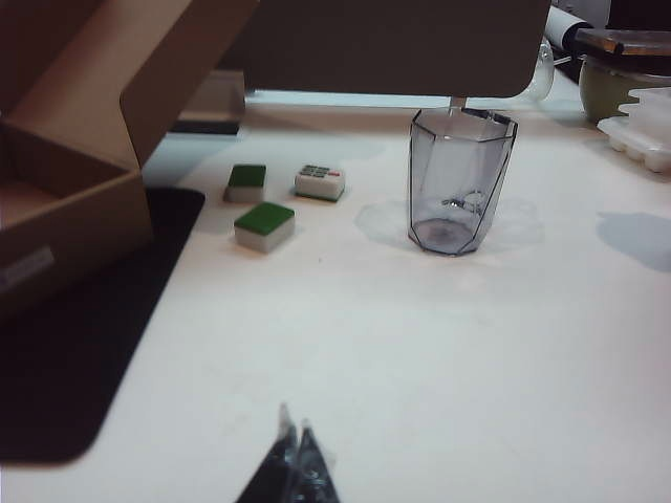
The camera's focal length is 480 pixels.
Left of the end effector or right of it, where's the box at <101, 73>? left
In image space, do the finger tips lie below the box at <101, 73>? Yes
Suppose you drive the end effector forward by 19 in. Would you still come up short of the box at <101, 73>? No
